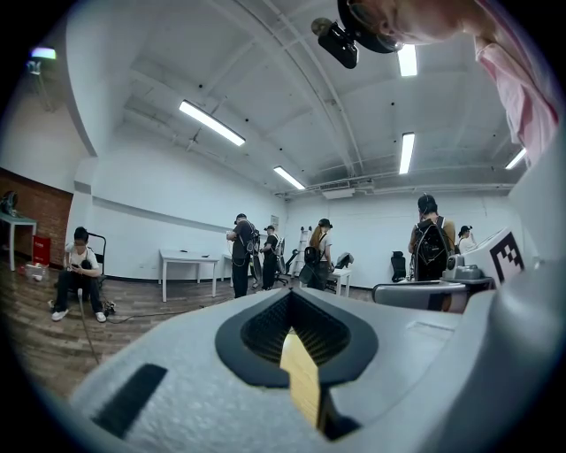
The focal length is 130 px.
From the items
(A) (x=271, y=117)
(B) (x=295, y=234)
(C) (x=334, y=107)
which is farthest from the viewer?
(B) (x=295, y=234)

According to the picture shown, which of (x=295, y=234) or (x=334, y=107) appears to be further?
(x=295, y=234)

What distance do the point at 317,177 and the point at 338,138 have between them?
1.74 metres

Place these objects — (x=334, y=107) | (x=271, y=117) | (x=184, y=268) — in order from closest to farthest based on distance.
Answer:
1. (x=334, y=107)
2. (x=271, y=117)
3. (x=184, y=268)

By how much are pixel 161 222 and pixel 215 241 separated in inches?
52.36

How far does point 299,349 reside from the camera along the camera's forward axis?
0.44 m

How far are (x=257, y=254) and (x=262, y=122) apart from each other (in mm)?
2498

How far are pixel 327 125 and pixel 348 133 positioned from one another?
1.962 feet

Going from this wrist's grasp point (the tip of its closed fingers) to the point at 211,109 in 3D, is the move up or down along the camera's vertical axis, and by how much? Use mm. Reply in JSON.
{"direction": "up", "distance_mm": 2085}

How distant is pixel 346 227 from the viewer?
387.0 cm

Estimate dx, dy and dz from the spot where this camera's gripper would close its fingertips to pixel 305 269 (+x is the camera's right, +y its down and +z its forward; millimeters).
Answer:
(288, 572, 1730)

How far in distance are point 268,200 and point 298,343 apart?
4.37 m

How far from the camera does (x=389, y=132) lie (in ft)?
6.51

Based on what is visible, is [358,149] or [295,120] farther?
[358,149]

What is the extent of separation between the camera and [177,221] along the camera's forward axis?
243.8 centimetres

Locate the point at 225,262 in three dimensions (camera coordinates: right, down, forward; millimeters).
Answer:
(-1570, 982, 3335)

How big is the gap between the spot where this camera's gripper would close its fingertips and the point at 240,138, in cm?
246.1

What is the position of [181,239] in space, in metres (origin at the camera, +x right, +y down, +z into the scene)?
(-2.268, 0.302, 2.514)

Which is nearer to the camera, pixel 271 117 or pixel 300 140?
pixel 271 117

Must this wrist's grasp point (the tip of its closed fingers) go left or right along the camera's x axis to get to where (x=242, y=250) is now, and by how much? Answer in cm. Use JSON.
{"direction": "left", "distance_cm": 68.6}

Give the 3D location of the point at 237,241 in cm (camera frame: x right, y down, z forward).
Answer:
(-77.6, 25.4, 211.3)

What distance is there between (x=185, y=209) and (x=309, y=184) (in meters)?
3.76

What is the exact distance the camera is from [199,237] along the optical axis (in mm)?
2836

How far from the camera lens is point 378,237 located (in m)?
3.31

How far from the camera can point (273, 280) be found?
9.662ft

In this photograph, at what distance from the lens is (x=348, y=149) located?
107.03 inches

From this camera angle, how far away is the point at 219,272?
3.16 meters
